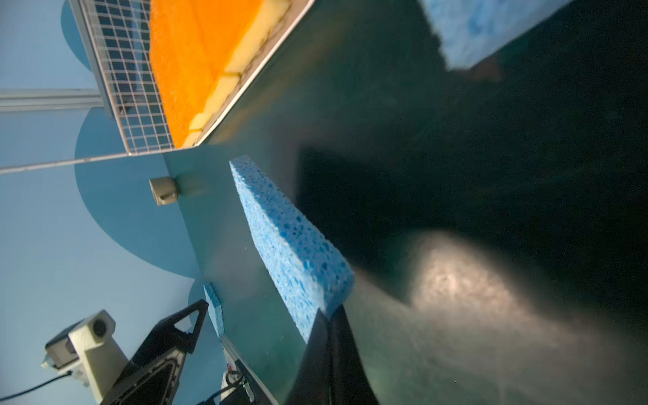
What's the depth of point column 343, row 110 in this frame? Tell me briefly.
Roughly 12.1 cm from the viewpoint.

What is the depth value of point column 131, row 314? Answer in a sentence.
It's roughly 63.5 cm from the lens.

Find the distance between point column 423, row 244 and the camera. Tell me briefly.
Looks like 10.5 cm.

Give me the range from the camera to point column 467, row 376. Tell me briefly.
Approximately 10.5 cm.

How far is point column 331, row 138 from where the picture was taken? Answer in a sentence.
I'd estimate 13.3 cm.

